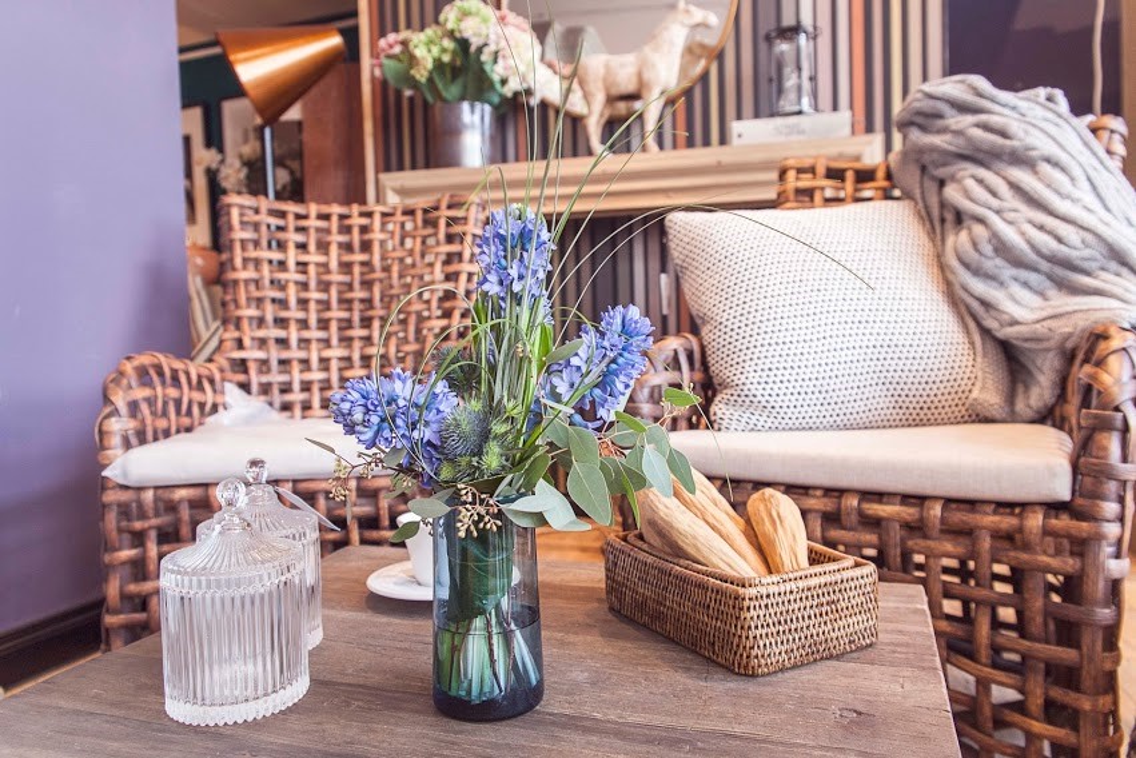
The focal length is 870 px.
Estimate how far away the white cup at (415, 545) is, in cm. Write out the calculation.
Edge pixels: (409, 511), (432, 587)
True size ~ 8.2 cm
Size in pixels = sqrt((432 - 409)**2 + (587 - 511)**2) = 79 px
Distance = focal length * true size / size in pixels = 870 * 8.2 / 79 = 90.3 cm
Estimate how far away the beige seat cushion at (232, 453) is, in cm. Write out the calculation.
Edge pixels: (113, 460), (361, 448)
True size ~ 37.0 cm
Size in pixels = sqrt((361 - 113)**2 + (460 - 448)**2) = 248 px
Distance = focal length * true size / size in pixels = 870 * 37.0 / 248 = 129.8 cm
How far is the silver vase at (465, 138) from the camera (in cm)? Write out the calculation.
Edge pixels: (427, 132), (493, 132)
True size ~ 20.2 cm
Size in pixels = 493 - 427 = 66 px
Distance = focal length * true size / size in pixels = 870 * 20.2 / 66 = 266.3 cm
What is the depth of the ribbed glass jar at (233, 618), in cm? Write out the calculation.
Edge pixels: (230, 478), (241, 724)
True size ~ 17.9 cm
Size in pixels = sqrt((241 - 230)**2 + (724 - 478)**2) = 246 px
Distance = focal length * true size / size in pixels = 870 * 17.9 / 246 = 63.3 cm
